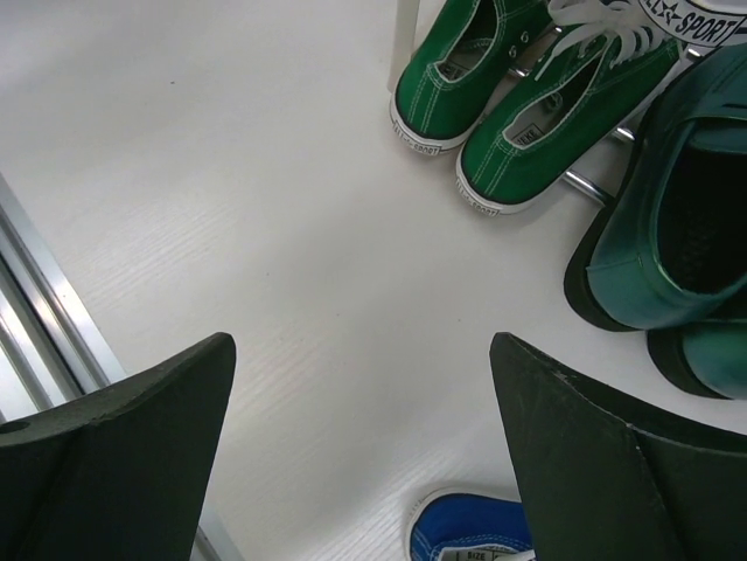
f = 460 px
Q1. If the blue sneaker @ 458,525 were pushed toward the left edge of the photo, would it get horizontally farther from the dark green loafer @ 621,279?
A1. Yes.

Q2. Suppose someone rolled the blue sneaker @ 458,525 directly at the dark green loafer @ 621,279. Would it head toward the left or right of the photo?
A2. Right.

